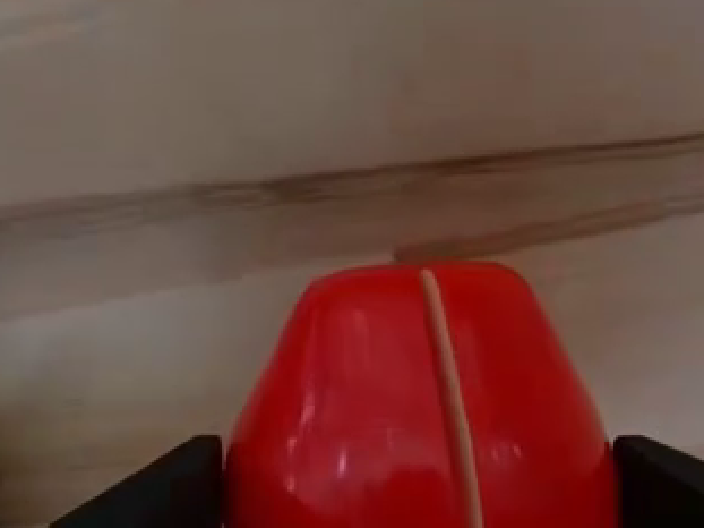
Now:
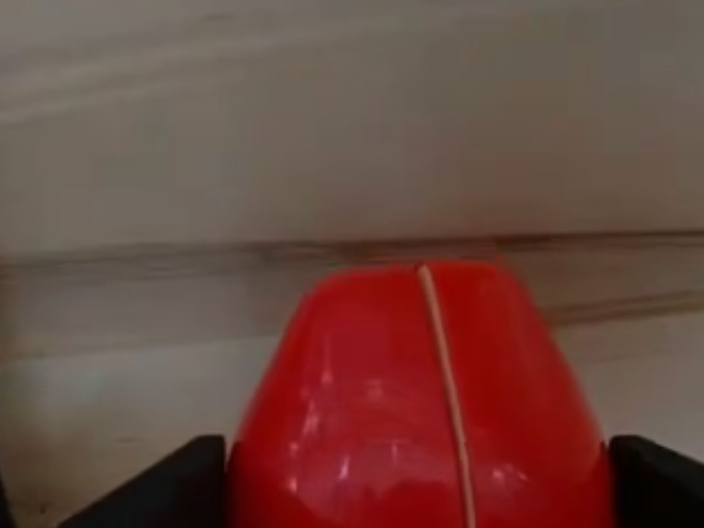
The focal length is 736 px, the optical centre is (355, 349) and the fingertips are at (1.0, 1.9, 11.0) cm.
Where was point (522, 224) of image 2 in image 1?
[476, 146]
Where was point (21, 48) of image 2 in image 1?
out of view
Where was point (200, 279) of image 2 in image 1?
[135, 229]
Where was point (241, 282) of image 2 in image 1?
[178, 228]
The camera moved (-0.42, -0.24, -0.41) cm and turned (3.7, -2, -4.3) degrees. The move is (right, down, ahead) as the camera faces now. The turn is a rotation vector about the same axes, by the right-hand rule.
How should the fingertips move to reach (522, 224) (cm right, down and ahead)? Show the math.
In image 1: (476, 146)
Lens distortion: small
Corrected for the turn = (476, 146) rotated by (-3.7, 2, 4.3) degrees = (514, 206)
Shift in y = 206 - 224 = -18 px
Pixels from centre = 206 - 349 = -143 px
Depth = (focal length · move down - pixels from centre · move ahead) / shift = (736 · (-0.24) - (-143) · (-0.41)) / (-18) = (-176.64 - 58.63) / (-18) = -235.27 / (-18) = 13.1 cm
Right of the camera = (x - centre x) · depth / focal length = (522 - 355) · 13.1 / 736 = 3.0 cm
Down from the camera = (y - centre y) · depth / focal length = (224 - 349) · 13.1 / 736 = -2.2 cm
Offset = (right, down, depth) - fingertips = (3.0, -2.2, 13.1) - (1.0, 1.9, 11.0) = (2.0, -4.1, 2.1) cm
Between the fingers? no
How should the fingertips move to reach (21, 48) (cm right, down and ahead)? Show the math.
In image 1: out of view, so can't triangulate
Depth ≈ 13.0 cm
Right of the camera = (x - centre x) · depth / focal length = (21 - 355) · 13.0 / 736 = -5.9 cm
Down from the camera = (y - centre y) · depth / focal length = (48 - 349) · 13.0 / 736 = -5.3 cm
Offset = (right, down, depth) - fingertips = (-5.9, -5.3, 13.0) - (1.0, 1.9, 11.0) = (-6.9, -7.2, 2.0) cm
Between the fingers? no
